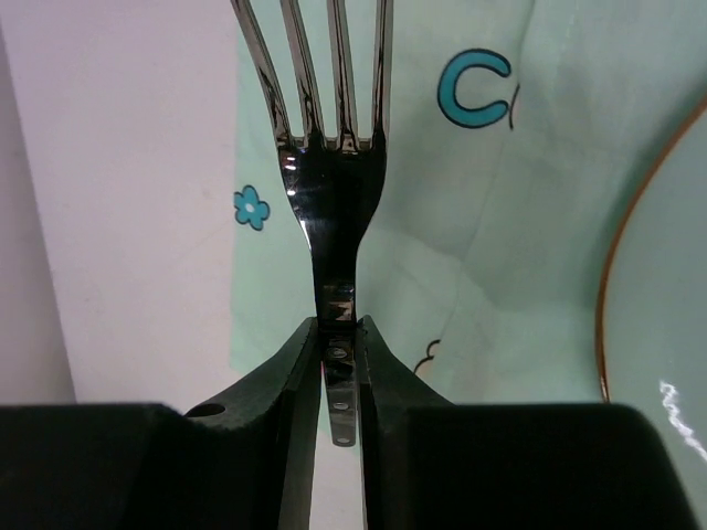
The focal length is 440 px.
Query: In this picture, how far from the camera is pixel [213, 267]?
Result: 0.269 meters.
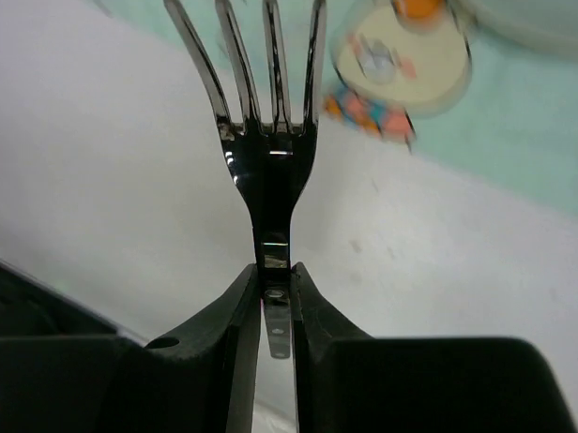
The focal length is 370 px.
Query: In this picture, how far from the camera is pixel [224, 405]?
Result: 0.064 meters.
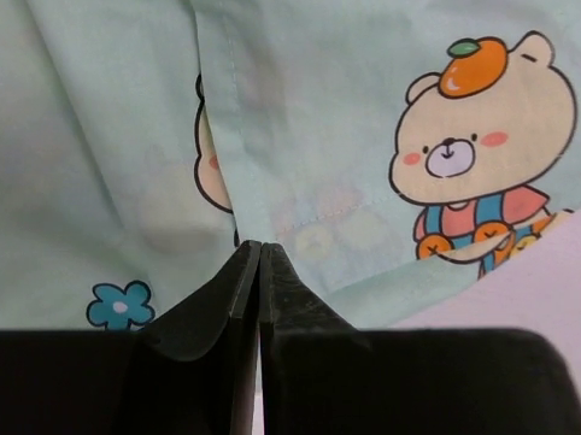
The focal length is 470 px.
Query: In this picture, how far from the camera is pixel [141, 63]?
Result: 0.149 meters.
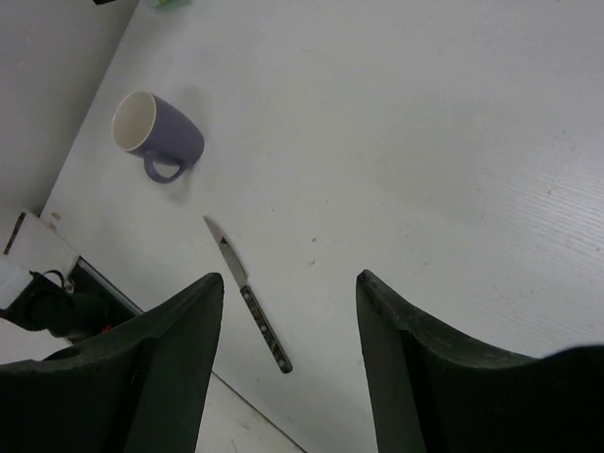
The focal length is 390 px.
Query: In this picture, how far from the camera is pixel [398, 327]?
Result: 0.088 meters.
